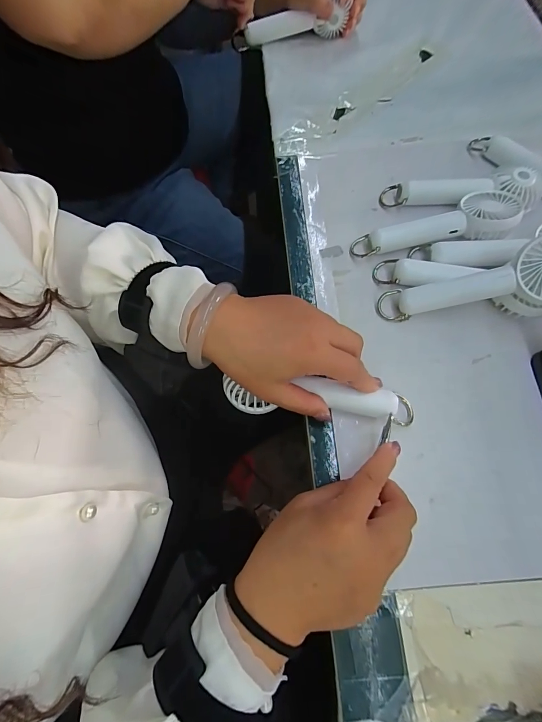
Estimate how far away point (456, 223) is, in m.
0.336
